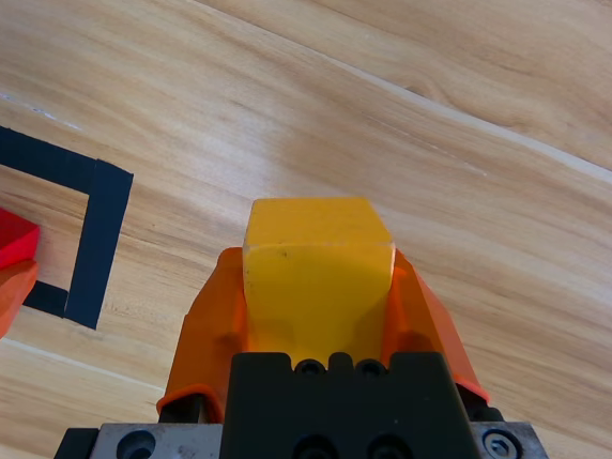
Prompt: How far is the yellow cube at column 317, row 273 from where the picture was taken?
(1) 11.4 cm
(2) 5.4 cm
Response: 1

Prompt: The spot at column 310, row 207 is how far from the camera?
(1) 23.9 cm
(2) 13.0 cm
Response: 2

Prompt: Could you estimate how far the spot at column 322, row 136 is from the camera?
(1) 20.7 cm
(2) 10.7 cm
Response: 1

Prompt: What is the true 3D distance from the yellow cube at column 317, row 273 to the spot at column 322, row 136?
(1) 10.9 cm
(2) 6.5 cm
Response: 1

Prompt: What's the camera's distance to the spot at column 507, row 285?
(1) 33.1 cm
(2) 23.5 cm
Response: 2

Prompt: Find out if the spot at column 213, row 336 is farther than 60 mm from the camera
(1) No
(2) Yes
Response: 2

